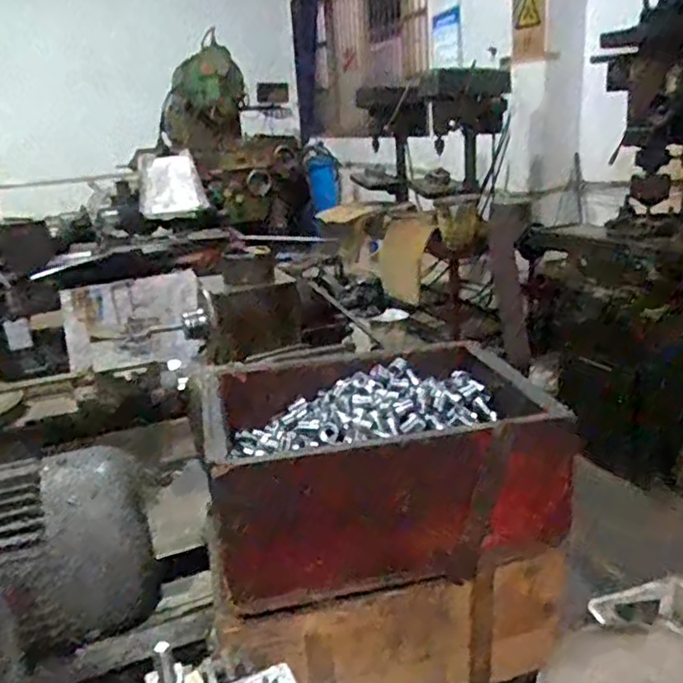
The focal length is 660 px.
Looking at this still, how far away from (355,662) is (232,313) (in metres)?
0.842

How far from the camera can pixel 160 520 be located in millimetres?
1173

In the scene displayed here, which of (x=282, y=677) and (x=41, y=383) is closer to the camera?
(x=282, y=677)

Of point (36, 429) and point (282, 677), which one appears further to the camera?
point (36, 429)

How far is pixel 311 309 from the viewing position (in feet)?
4.508

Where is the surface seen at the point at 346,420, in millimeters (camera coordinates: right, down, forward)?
(5, 84, 700)

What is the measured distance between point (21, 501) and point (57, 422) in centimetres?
65.1

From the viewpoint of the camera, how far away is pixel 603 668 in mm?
553

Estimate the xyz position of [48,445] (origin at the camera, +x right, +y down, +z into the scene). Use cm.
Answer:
(-55.0, 19.6, 123.5)

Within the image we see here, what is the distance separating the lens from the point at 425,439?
60.4 cm

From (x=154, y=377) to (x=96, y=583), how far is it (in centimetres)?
68.9

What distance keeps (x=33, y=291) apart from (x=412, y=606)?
2492 millimetres

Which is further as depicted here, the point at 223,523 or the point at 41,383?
the point at 41,383

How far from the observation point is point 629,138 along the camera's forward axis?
7.397 feet

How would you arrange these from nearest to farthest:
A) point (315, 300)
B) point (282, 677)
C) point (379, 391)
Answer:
point (282, 677)
point (379, 391)
point (315, 300)

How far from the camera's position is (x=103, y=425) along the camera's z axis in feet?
4.062

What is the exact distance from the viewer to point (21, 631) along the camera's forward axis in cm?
56.0

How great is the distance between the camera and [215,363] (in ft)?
4.690

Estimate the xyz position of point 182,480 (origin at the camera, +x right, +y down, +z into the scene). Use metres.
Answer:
(-0.293, 0.256, 1.213)

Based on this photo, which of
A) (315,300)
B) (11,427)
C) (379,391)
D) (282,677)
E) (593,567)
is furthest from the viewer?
(315,300)

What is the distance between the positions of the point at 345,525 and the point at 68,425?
806 mm

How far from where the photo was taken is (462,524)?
646mm

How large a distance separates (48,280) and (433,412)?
7.907 feet
